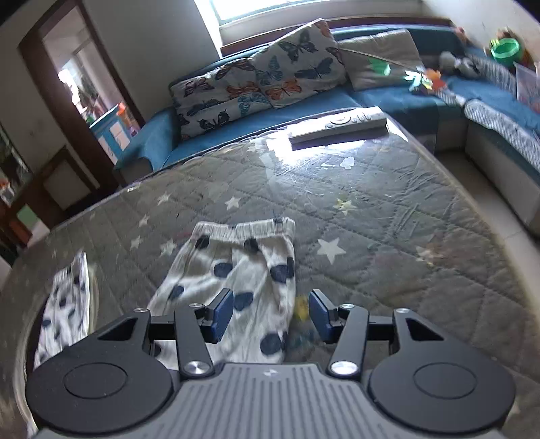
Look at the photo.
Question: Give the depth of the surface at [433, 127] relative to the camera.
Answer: The surface at [433, 127] has a depth from the camera of 1.03 m.

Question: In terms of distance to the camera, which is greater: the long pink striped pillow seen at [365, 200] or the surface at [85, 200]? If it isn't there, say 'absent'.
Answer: absent

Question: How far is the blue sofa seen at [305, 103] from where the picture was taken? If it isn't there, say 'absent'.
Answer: The camera sees the blue sofa seen at [305, 103] at a depth of 1.27 m.

